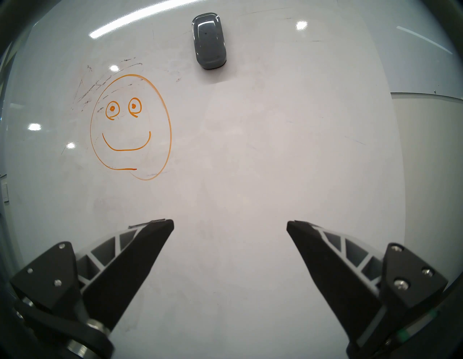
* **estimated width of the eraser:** 60 millimeters
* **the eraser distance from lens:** 313 millimeters
